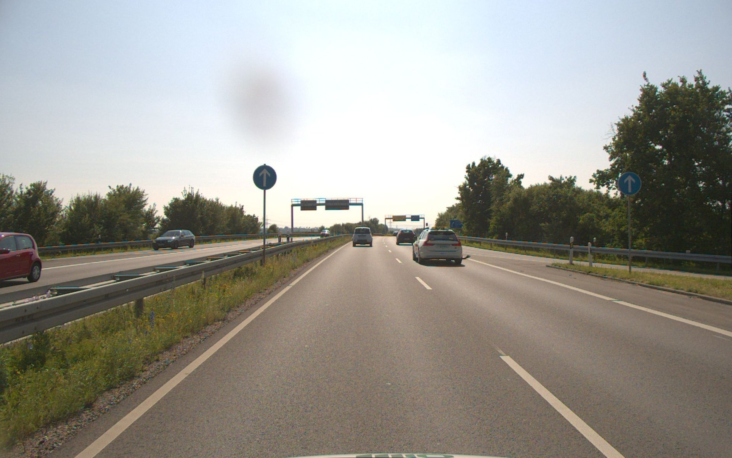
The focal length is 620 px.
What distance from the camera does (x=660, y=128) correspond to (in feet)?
110

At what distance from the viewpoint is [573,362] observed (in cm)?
703

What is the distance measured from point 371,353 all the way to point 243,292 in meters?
6.19

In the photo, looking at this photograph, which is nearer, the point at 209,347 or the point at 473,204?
the point at 209,347

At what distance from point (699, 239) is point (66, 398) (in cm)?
3531

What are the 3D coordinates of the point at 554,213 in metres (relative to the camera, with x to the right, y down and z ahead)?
(13.12, -0.82, 44.31)

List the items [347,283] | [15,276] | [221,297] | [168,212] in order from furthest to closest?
[168,212] → [15,276] → [347,283] → [221,297]

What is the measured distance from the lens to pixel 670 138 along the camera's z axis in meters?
33.6

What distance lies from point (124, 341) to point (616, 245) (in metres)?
35.4

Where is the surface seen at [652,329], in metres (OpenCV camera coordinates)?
(4.32, 1.53, 9.48)

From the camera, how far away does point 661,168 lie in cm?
3316

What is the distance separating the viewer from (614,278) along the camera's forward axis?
19.2 m

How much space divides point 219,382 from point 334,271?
14.8 metres

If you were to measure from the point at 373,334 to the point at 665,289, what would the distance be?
10.6 m

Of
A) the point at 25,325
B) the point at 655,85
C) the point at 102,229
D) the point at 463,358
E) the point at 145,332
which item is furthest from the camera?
the point at 102,229

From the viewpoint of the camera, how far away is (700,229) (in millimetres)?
32197

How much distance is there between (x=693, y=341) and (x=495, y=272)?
13.0m

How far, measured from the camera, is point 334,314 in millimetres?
10753

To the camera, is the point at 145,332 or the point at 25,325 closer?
the point at 25,325

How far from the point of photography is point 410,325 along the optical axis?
373 inches

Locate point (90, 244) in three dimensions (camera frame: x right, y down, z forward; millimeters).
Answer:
(-20282, 1352, 44352)

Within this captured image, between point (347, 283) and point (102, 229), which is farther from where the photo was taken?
point (102, 229)

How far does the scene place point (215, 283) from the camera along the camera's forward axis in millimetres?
14218
